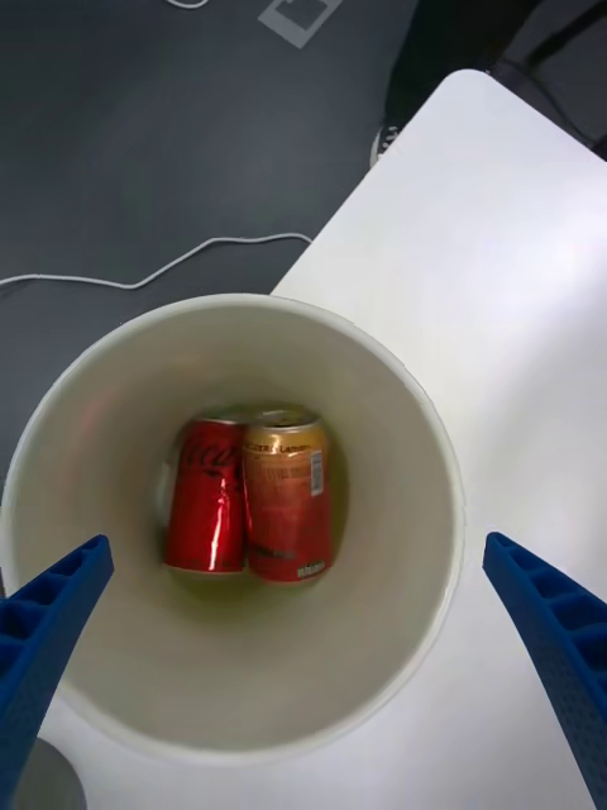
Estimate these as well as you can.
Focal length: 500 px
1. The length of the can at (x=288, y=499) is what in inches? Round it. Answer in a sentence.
It's 5 in long.
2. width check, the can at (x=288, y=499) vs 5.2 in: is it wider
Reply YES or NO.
NO
